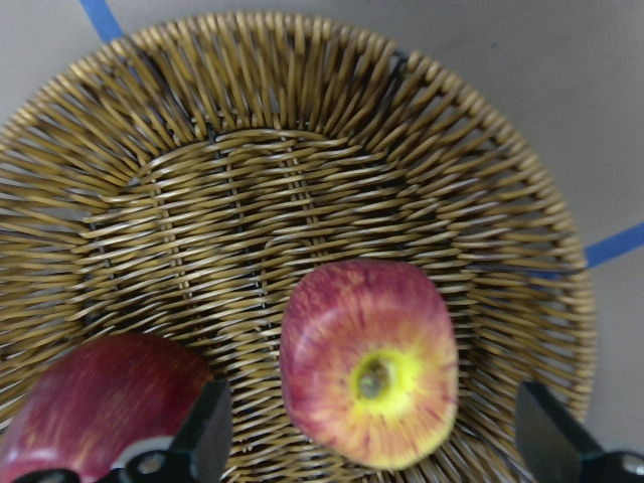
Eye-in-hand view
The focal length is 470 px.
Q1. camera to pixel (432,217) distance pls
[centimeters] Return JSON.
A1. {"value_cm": 21.3}

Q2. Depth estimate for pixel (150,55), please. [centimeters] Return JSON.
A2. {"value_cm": 18.1}

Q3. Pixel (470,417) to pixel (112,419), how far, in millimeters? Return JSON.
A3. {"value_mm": 163}

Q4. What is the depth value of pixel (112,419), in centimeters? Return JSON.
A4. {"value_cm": 17.2}

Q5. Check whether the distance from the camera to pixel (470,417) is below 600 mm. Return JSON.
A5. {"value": true}

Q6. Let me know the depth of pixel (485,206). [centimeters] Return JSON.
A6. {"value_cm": 20.2}

